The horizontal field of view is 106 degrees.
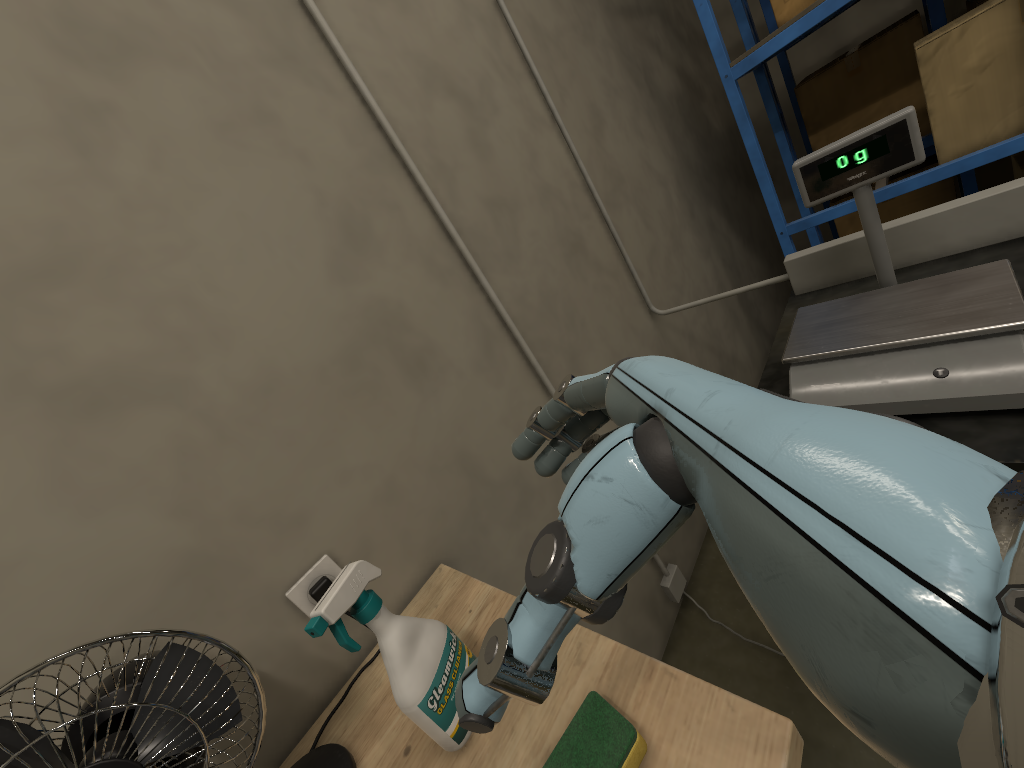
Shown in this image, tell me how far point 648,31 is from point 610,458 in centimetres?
258.1

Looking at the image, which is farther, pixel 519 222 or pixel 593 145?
pixel 593 145

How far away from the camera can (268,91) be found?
757mm

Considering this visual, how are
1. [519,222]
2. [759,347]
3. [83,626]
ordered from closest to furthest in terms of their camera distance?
1. [83,626]
2. [519,222]
3. [759,347]

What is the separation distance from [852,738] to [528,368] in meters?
1.188

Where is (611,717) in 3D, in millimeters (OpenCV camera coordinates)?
(103, 344, 401)

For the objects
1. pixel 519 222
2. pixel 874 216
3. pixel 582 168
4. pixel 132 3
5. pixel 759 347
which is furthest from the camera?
pixel 759 347

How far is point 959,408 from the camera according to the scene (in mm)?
610

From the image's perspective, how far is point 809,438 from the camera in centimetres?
6.3

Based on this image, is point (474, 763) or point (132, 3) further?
point (132, 3)

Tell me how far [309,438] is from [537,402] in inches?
23.12

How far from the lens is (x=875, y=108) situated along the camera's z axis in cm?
182.3

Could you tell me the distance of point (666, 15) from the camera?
206.8 cm

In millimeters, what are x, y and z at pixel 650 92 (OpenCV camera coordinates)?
(649, -1367, 1821)

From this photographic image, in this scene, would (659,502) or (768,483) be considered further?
(659,502)

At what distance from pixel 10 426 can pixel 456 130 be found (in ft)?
3.417

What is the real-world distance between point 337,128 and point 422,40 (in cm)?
41.4

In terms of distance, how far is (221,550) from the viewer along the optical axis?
0.619 meters

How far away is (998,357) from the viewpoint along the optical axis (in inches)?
23.11

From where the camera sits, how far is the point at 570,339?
122.3 cm

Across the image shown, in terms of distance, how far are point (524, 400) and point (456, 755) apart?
724mm

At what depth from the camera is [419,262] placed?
918 mm

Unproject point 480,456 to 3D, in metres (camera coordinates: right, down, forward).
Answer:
(-0.077, 0.178, 0.952)
